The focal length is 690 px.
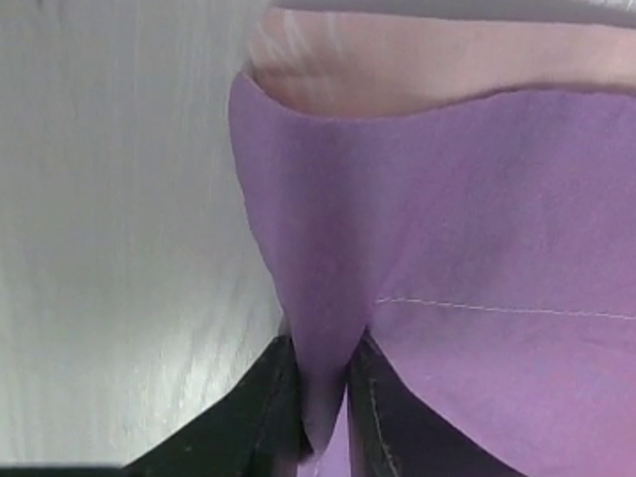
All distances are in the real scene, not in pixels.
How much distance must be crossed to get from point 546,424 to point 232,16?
0.381 feet

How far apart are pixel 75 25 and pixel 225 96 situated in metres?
0.024

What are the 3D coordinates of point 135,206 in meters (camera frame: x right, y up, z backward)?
(-0.032, 0.006, -0.121)

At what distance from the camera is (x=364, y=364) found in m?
0.119

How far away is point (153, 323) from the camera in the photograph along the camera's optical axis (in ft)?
0.454

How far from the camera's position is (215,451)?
83mm

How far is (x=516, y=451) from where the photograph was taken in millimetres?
166

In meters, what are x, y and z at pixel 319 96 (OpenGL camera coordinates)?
(0.000, 0.022, -0.110)

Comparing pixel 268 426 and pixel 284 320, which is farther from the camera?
pixel 284 320

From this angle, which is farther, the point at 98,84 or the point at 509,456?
the point at 509,456

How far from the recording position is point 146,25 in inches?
4.03

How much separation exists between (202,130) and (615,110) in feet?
0.219

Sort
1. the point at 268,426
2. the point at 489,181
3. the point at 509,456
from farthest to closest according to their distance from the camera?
the point at 509,456 > the point at 489,181 > the point at 268,426

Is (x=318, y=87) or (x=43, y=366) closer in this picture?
(x=318, y=87)

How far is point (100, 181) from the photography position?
11.8 cm

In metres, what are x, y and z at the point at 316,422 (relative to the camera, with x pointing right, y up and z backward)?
(0.000, -0.041, -0.153)

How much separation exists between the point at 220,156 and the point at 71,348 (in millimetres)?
56

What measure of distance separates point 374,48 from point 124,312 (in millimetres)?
71

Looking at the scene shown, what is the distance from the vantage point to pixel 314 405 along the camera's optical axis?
14.9cm

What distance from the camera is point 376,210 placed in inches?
4.75

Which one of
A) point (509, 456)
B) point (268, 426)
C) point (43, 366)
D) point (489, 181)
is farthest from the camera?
point (509, 456)

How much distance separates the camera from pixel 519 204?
123mm

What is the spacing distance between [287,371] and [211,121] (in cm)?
4.4
